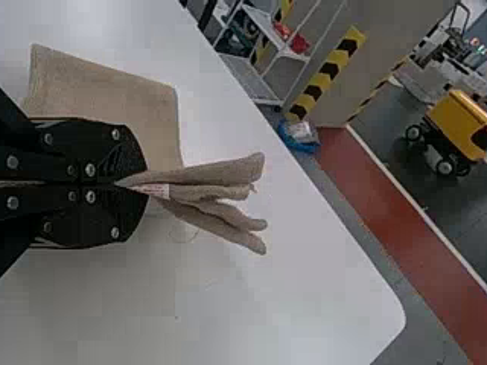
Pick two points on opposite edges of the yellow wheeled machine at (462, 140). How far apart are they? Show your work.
True size ≈ 74.4 cm
Endpoints: (433, 108), (479, 160)
Size in pixels = √((479 − 433)² + (160 − 108)²) = 69 px
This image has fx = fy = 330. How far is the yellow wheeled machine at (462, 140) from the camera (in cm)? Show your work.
Distance = focal length × true size ÷ size in pixels = 330 × 74.4 ÷ 69 = 355.8 cm
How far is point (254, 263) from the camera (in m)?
0.392
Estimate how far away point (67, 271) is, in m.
0.278
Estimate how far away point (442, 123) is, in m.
3.633
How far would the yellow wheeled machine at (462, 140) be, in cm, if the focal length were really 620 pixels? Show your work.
Distance = focal length × true size ÷ size in pixels = 620 × 74.4 ÷ 69 = 668.5 cm
